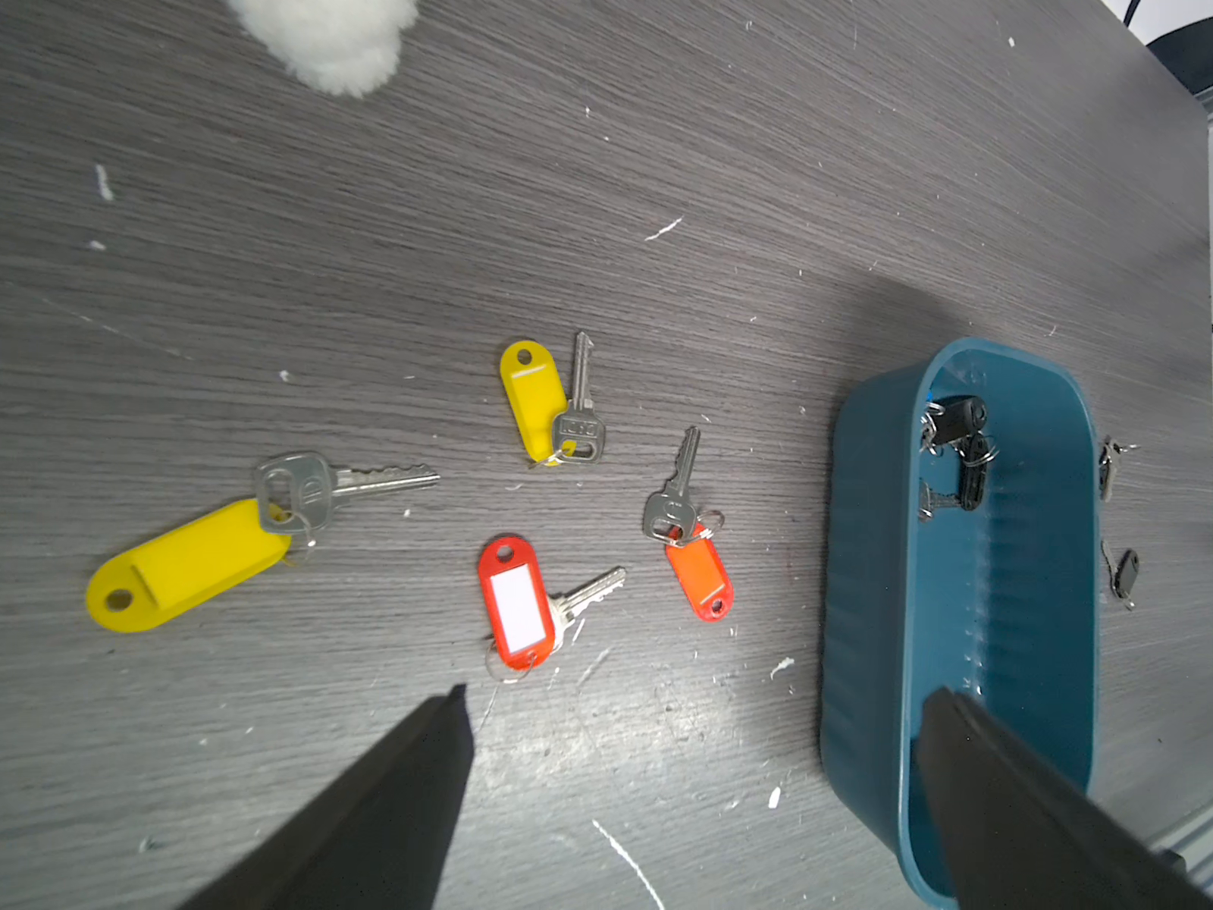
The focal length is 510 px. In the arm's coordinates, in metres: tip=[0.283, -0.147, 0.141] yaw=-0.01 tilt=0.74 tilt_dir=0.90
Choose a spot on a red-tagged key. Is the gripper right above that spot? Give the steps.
Red-tagged key: at (514, 589)
Where the gripper would land: (533, 603)
Offset right in the picture ≈ -0.007 m
Offset up in the picture ≈ 0.005 m
Picture right, in the arm's axes = (cos(yaw), sin(yaw)) = (cos(-0.01), sin(-0.01)) = (1.000, -0.010)
Picture up, in the arm's axes = (-sin(yaw), cos(yaw)) = (0.010, 1.000)
Move = offset right × picture right + offset up × picture up = -0.007 × (1.000, -0.010) + 0.005 × (0.010, 1.000) = (-0.007, 0.005) m
Goal = tip + move = (0.283, -0.147) + (-0.007, 0.005) = (0.276, -0.142) m
Distance to move = √((-0.007)² + 0.005²) = 0.009 m
Lined up (within 0.02 m)? 0.009 < 0.02, so yes
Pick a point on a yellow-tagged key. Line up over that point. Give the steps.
Yellow-tagged key: at (190, 563)
Where the gripper would land: (533, 603)
Offset right in the picture ≈ -0.103 m
Offset up in the picture ≈ 0.021 m
Picture right, in the arm's axes = (cos(yaw), sin(yaw)) = (cos(-0.01), sin(-0.01)) = (1.000, -0.010)
Picture up, in the arm's axes = (-sin(yaw), cos(yaw)) = (0.010, 1.000)
Move = offset right × picture right + offset up × picture up = -0.103 × (1.000, -0.010) + 0.021 × (0.010, 1.000) = (-0.103, 0.022) m
Goal = tip + move = (0.283, -0.147) + (-0.103, 0.022) = (0.180, -0.125) m
Distance to move = √((-0.103)² + 0.022²) = 0.105 m
Lined up before moving (within 0.02 m)? 0.105 ≥ 0.02, so no
